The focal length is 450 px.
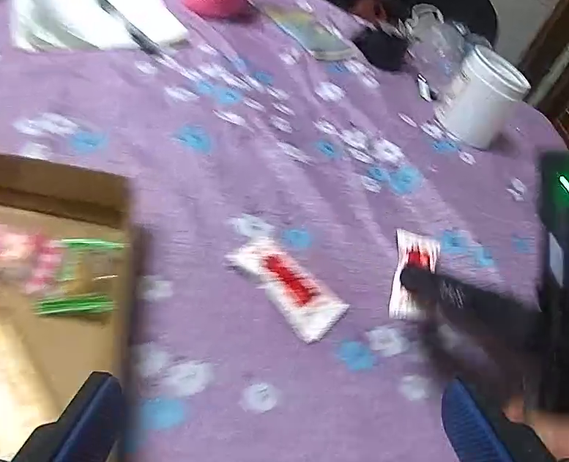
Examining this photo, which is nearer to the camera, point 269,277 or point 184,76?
point 269,277

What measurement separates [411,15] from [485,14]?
0.329m

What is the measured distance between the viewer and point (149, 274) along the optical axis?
0.844 ft

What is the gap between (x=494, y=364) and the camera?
12.07 inches

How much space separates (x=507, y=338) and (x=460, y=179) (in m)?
0.309

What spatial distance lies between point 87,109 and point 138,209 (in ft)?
0.368

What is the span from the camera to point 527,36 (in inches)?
66.03

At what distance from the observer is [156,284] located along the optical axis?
254 mm

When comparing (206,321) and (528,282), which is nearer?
(206,321)

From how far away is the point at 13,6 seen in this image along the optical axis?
1.266 feet

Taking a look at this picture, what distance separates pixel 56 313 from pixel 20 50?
0.280 m

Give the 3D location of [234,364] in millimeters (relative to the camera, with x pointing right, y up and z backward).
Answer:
(-27, -73, -239)

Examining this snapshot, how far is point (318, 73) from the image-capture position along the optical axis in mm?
475

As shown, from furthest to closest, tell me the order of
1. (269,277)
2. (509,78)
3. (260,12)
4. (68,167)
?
1. (260,12)
2. (509,78)
3. (269,277)
4. (68,167)

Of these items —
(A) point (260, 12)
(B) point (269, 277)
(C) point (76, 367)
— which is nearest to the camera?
(C) point (76, 367)

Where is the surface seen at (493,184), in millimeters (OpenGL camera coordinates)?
(243, 57, -484)

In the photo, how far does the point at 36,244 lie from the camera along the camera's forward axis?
0.729 feet

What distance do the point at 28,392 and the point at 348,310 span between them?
0.201 metres

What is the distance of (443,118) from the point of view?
527 mm

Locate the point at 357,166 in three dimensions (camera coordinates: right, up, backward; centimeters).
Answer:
(6.5, 5.7, -39.3)

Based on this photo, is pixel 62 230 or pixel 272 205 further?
pixel 272 205

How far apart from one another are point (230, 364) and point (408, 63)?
0.541 m

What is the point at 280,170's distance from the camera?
13.93 inches
